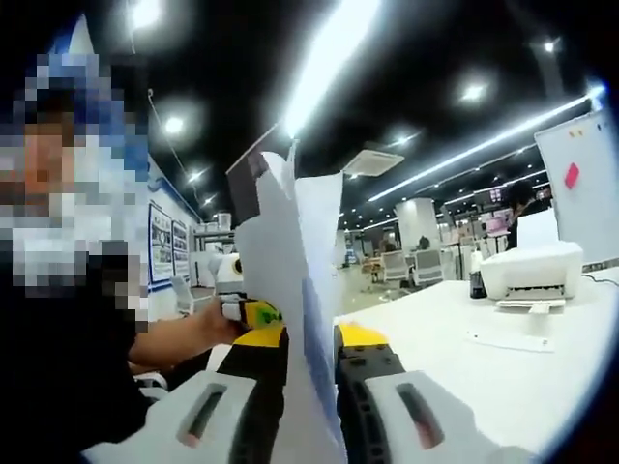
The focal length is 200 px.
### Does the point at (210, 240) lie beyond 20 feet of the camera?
no

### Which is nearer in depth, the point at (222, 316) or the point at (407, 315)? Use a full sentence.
Between the point at (407, 315) and the point at (222, 316), the nearer to the camera turns out to be the point at (222, 316).

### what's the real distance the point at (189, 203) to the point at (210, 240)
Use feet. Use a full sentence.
The distance of the point at (189, 203) from the point at (210, 240) is about 3.9 feet.

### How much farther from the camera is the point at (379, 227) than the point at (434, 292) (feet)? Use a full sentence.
The depth of the point at (379, 227) exceeds that of the point at (434, 292) by 14.4 feet.

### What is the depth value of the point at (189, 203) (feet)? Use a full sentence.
The camera sees the point at (189, 203) at a depth of 13.6 feet.

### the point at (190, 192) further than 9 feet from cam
yes

